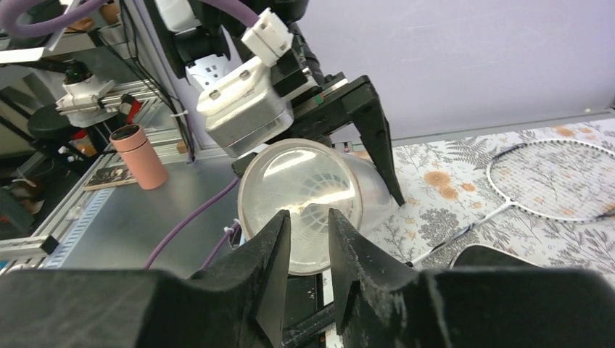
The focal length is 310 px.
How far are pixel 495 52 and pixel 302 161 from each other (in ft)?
2.24

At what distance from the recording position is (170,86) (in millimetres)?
682

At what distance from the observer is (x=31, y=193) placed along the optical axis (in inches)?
79.90

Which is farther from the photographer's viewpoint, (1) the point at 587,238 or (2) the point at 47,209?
(2) the point at 47,209

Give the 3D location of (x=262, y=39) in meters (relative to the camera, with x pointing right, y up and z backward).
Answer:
(-0.022, 0.063, -0.143)

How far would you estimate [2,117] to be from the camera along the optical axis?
150.6 cm

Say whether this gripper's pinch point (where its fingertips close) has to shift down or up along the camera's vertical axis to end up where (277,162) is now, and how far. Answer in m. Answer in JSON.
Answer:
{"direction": "up", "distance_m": 0.026}

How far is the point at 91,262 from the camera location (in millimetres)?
559

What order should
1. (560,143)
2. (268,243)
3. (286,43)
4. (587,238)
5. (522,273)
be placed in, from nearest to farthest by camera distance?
(522,273) < (268,243) < (286,43) < (587,238) < (560,143)

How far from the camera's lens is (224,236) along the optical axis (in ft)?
1.79

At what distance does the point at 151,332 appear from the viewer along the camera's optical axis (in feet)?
0.10

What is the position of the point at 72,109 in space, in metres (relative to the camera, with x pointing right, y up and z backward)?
(-0.838, 0.241, -1.090)

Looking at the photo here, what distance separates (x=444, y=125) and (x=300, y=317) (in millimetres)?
585

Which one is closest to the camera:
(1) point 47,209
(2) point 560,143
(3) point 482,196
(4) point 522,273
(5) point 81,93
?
(4) point 522,273

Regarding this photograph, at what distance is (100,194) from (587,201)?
0.95m

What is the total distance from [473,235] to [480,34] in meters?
0.42

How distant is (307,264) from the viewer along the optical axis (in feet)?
0.52

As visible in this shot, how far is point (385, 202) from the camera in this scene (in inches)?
8.79

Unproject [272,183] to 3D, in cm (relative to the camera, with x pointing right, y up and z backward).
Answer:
(-2.0, -0.3, -16.8)

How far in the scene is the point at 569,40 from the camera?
639 millimetres

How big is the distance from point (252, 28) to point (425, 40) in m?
0.61

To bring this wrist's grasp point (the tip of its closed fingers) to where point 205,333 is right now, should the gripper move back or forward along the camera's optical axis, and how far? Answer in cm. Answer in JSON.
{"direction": "back", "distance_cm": 10.5}

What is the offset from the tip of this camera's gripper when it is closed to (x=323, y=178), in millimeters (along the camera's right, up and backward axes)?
(7, 18, -14)

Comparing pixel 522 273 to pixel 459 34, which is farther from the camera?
pixel 459 34

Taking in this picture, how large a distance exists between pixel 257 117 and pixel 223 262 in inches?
3.44

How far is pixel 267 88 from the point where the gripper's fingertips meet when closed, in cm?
6.5
